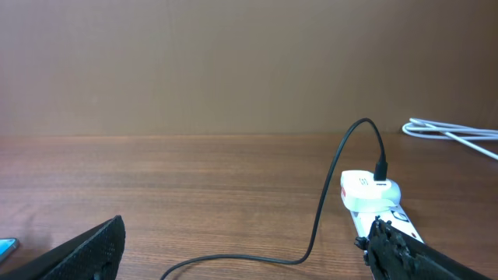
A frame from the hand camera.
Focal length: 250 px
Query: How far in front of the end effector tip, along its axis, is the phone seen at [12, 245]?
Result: The phone seen at [12, 245]: 17.1 cm.
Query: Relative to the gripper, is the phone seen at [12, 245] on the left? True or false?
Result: True
